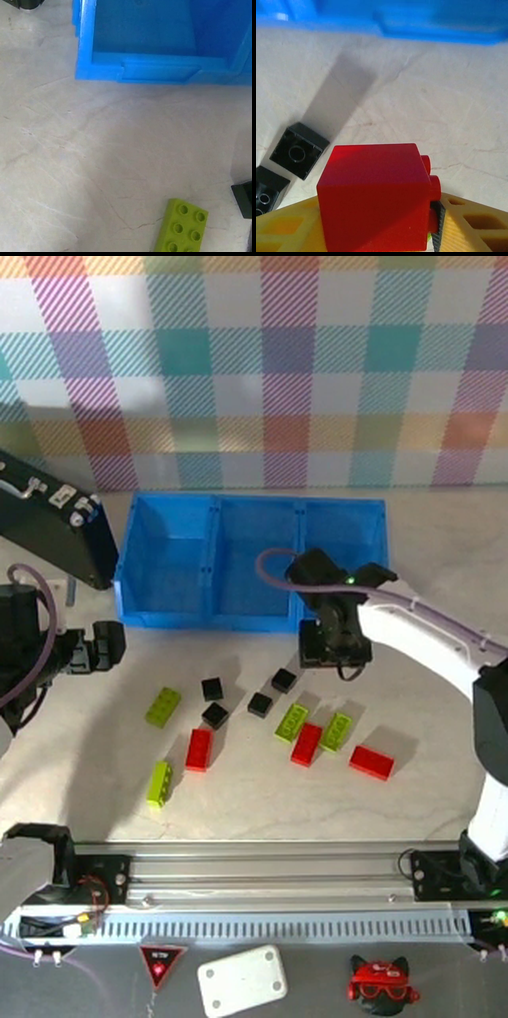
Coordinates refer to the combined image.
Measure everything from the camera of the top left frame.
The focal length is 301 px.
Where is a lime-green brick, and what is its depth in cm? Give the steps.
Pixel: (178, 238)
Opposite edges: (159, 234), (200, 245)
Size in the image = sqrt((200 - 159)**2 + (245 - 234)**2) = 42 px
Real size ~ 3.5 cm
Depth = focal length * real size / size in the image = 301 * 3.5 / 42 = 25.1 cm
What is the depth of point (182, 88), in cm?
32.4
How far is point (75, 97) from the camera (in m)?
0.302
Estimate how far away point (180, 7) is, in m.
0.359
